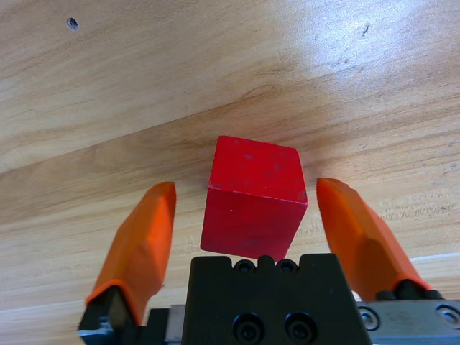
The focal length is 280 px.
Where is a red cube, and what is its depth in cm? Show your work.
Position in the image: (253, 198)
Opposite edges: (207, 191), (306, 208)
Size in the image = sqrt((306 - 207)**2 + (208 - 191)**2) = 100 px
Actual size ~ 4.0 cm
Distance from the camera = focal length * actual size / size in the image = 280 * 4.0 / 100 = 11.2 cm
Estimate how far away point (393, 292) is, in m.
0.089
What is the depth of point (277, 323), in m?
0.065
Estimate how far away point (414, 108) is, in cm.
12.4
